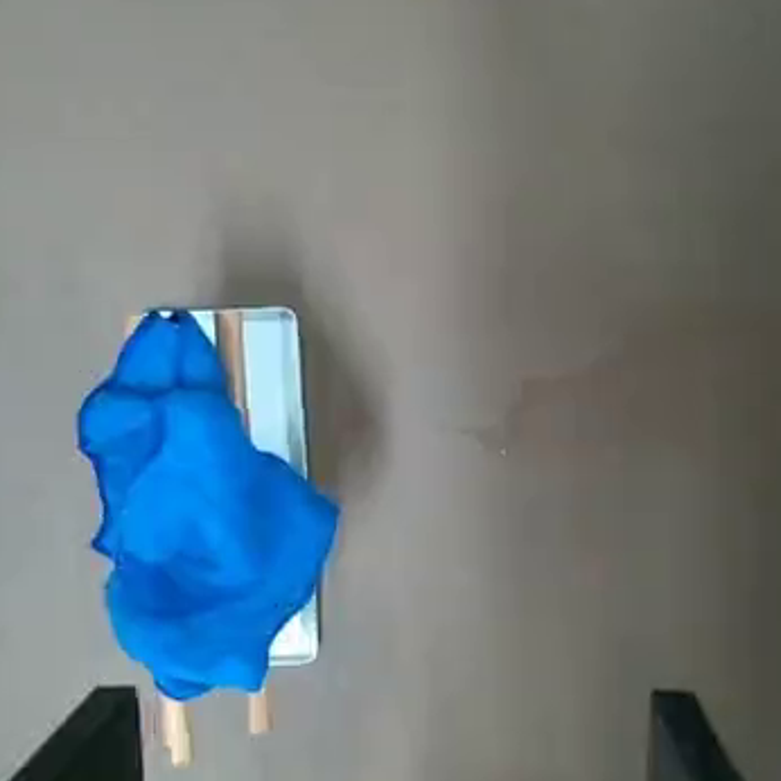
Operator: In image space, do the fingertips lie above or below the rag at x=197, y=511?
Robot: below
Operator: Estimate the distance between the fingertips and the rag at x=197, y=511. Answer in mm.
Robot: 292 mm
